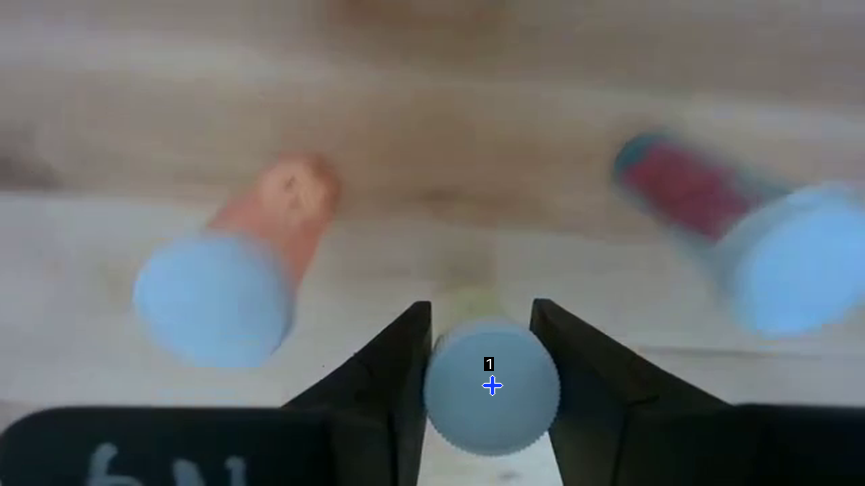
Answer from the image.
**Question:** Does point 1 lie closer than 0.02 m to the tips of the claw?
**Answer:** Nope.

